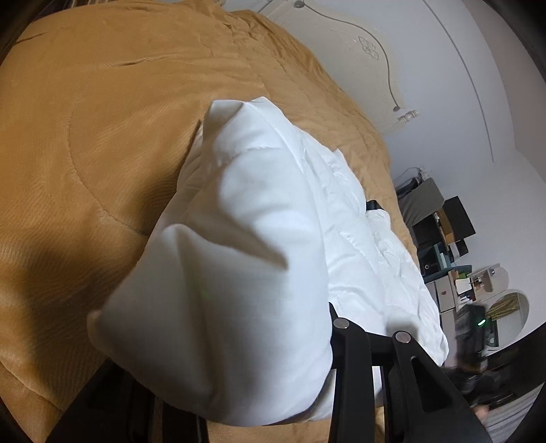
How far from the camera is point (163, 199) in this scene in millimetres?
163

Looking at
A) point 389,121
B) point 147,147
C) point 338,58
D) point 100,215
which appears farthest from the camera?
point 389,121

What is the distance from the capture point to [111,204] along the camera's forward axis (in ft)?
0.426

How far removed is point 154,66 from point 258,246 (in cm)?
35.1

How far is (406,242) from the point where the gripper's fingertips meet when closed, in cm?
96.1

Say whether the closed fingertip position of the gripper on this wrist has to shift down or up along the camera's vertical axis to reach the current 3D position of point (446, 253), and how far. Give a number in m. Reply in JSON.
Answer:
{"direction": "down", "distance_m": 0.166}

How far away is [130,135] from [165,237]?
6.60 inches

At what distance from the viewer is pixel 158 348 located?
0.166 feet

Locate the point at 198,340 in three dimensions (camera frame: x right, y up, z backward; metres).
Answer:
(-0.021, -0.034, -0.055)

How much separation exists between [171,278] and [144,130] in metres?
0.193

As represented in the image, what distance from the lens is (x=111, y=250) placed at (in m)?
0.119

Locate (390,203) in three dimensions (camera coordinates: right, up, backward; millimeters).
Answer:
(628, 133, -961)

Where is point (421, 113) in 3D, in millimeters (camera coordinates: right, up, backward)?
(1314, 996, -1261)

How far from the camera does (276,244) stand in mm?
61

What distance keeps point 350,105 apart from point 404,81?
23.96 inches

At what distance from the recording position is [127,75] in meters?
0.181

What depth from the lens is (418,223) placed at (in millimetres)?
1568

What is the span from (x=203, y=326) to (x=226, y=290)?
15 mm

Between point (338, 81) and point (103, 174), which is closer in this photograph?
point (103, 174)

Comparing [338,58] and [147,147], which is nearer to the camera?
[147,147]

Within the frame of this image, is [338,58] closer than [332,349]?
No

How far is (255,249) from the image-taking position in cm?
6.1

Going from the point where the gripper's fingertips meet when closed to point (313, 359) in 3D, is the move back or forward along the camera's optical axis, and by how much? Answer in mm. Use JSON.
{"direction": "back", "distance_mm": 74}

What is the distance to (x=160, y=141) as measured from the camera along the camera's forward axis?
18.5 centimetres

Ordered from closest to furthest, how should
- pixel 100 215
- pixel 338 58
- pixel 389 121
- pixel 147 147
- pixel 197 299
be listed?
1. pixel 197 299
2. pixel 100 215
3. pixel 147 147
4. pixel 338 58
5. pixel 389 121

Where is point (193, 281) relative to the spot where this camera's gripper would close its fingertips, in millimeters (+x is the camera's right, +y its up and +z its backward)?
(-23, 19, 70)

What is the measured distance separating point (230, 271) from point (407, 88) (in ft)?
6.321
